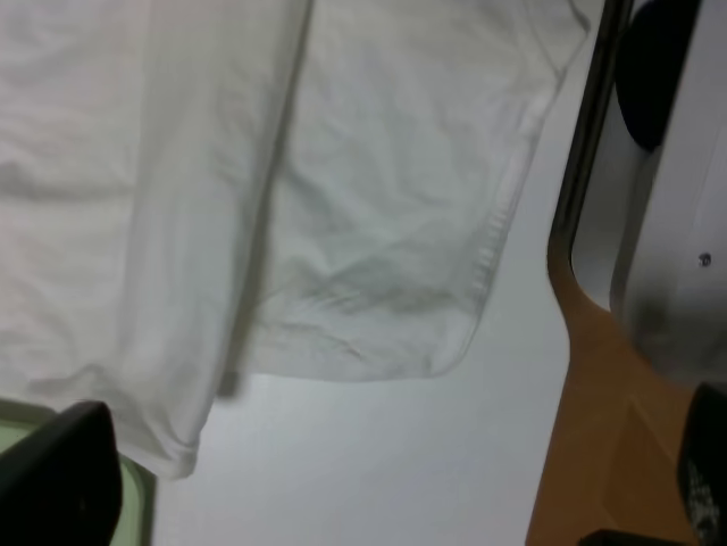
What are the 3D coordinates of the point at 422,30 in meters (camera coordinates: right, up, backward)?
(0.026, 0.106, -0.308)

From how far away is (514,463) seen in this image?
14.03 inches

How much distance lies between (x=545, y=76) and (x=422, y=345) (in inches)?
5.42

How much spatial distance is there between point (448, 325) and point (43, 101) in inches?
8.62

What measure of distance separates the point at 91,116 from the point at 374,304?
0.526 ft

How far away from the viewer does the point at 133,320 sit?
342 millimetres

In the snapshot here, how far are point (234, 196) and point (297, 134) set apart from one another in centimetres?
4.1

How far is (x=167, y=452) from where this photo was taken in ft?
1.052

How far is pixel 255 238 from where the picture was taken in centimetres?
33.5

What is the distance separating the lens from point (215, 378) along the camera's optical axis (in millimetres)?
319

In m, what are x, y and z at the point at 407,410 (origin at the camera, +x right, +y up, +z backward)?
(0.023, -0.072, -0.353)

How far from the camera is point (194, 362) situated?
0.321 metres

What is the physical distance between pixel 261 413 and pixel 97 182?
141 millimetres

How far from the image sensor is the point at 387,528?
0.371 metres

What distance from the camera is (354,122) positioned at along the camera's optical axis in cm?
31.9

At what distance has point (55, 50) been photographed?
0.321 meters

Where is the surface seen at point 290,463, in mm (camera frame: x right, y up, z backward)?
(-38, -102, -365)

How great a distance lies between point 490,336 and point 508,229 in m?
0.054
